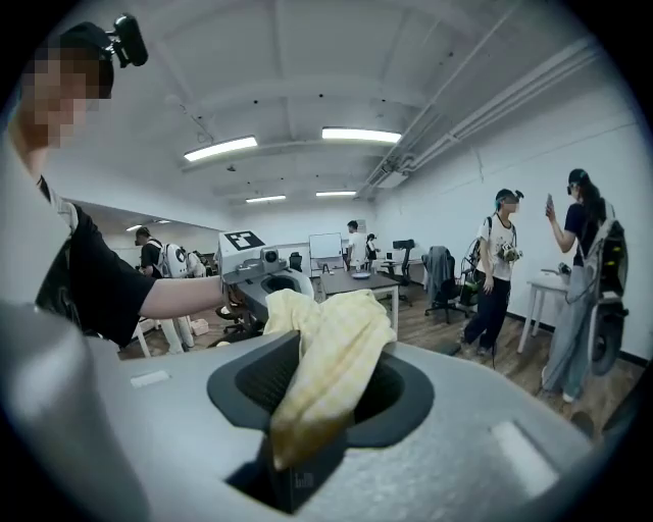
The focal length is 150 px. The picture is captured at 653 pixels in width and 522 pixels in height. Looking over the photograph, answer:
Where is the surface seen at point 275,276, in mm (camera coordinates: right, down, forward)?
(-67, 27, 209)

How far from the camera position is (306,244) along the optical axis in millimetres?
5560

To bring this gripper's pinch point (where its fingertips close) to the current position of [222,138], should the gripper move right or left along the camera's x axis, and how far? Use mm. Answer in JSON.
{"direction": "left", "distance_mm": 2043}

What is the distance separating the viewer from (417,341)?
4.978ft

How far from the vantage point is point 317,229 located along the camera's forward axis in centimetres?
549.5

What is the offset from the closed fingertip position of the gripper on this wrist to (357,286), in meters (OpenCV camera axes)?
(0.366, 0.263, 1.487)

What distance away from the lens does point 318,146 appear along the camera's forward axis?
288.5 centimetres

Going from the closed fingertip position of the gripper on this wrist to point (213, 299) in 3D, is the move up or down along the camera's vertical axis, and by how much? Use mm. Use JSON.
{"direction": "down", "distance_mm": 26}

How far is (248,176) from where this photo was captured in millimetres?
3874

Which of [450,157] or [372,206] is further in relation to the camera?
[372,206]

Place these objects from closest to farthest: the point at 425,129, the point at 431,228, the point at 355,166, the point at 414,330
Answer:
1. the point at 414,330
2. the point at 425,129
3. the point at 431,228
4. the point at 355,166

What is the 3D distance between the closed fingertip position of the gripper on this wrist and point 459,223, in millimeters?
3333

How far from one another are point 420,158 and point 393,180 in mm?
1271

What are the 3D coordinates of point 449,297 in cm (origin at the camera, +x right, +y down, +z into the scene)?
(173.9, 55.3, 174.9)

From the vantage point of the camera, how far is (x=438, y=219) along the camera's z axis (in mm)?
2759

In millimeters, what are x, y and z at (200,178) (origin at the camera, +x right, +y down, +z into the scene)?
(-3447, -2197, 3346)

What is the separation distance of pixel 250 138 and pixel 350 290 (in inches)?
92.64

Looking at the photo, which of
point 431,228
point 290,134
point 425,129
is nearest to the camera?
point 425,129

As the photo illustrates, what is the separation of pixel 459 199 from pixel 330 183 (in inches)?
144.96

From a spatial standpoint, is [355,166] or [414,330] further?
[355,166]

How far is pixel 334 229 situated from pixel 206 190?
4.400 meters

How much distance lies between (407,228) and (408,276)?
6.082ft

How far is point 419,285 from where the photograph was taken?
3.561m

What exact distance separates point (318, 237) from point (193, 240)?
4031 mm

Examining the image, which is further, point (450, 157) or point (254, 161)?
point (254, 161)

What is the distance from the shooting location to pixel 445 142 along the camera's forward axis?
5.685 ft

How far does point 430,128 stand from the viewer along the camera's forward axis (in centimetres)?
213.0
